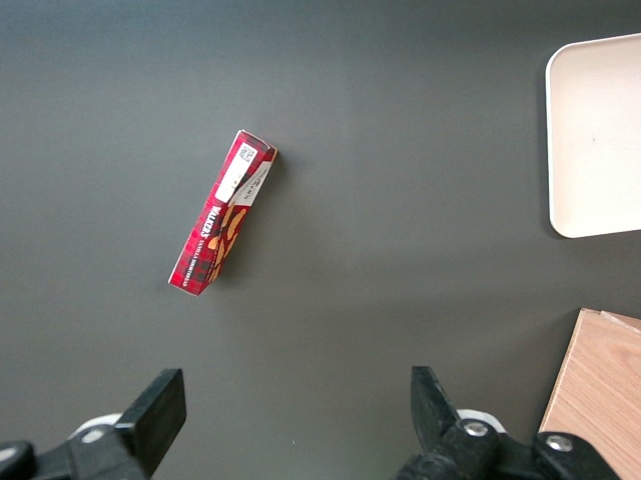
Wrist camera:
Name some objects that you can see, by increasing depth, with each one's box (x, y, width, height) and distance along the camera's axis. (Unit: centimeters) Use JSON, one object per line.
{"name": "red shortbread box", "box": [169, 130, 108, 165], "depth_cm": 45.0}
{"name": "light wooden box", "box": [540, 309, 101, 171], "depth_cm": 52.5}
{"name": "white plastic tray", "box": [546, 34, 95, 204], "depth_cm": 53.6}

